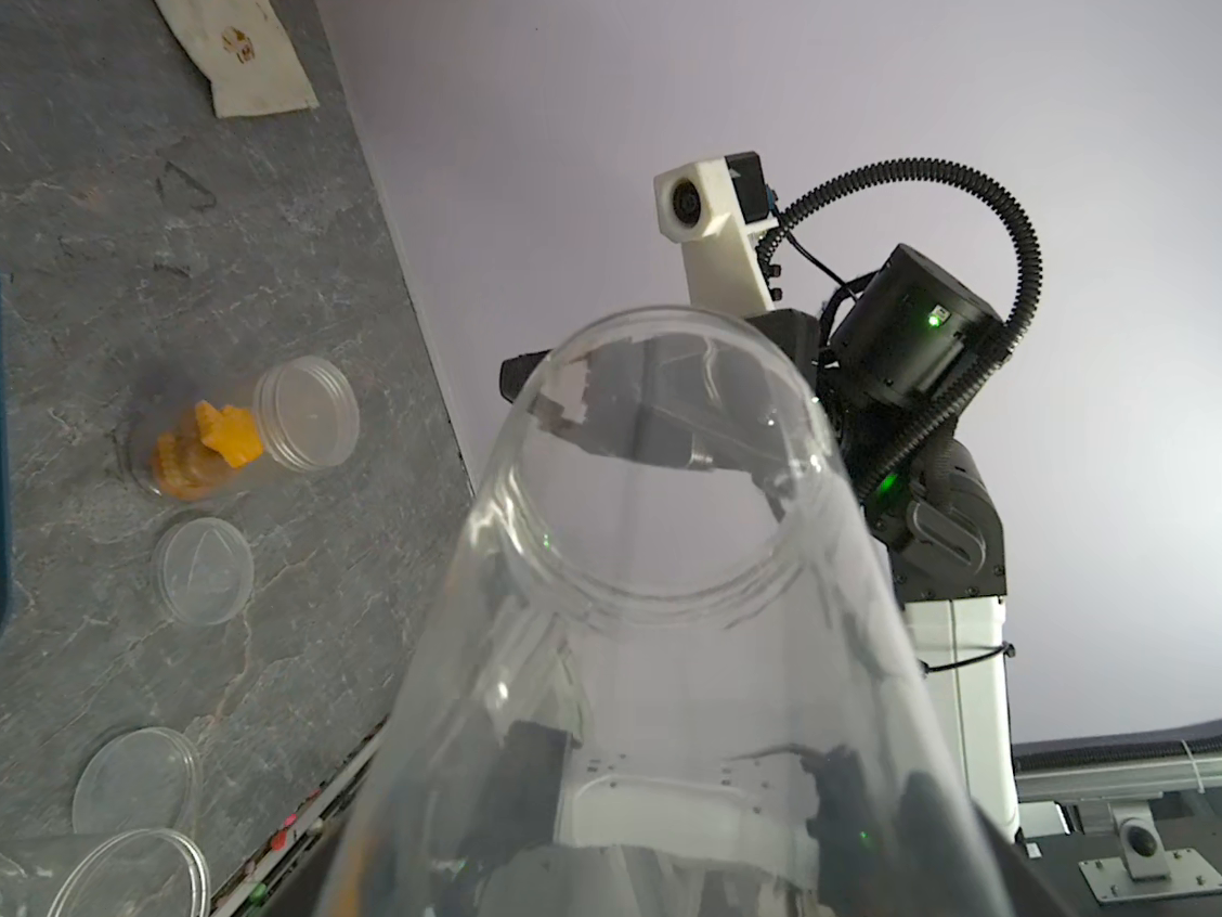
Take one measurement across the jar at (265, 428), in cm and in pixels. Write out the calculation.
Physical size ≈ 14.2 cm
Edges: (133, 470), (355, 400)
Size in the image = √((355 - 133)² + (470 - 400)²) = 233 px
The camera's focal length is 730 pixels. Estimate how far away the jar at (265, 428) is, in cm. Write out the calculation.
Distance from the camera = focal length · physical size / size in the image = 730 · 14.2 / 233 = 44.5 cm
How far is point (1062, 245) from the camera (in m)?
0.660
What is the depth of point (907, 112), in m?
0.670
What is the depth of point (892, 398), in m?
0.332
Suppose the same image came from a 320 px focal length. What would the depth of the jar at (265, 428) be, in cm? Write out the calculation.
Distance from the camera = focal length · physical size / size in the image = 320 · 14.2 / 233 = 19.5 cm
